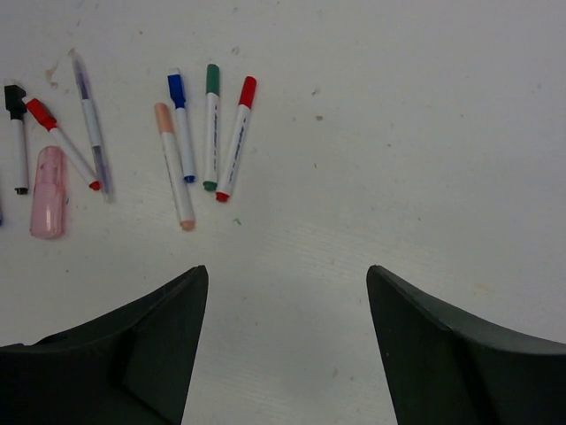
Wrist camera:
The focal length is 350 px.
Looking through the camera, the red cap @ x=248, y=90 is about thirteen inches away.
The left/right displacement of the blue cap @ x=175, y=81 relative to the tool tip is four inches to the left.
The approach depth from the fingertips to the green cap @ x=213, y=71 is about nine inches.
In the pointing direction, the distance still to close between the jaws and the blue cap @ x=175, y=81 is nine inches.
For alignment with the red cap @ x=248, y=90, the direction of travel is left.
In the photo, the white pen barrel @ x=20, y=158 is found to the left of the gripper.
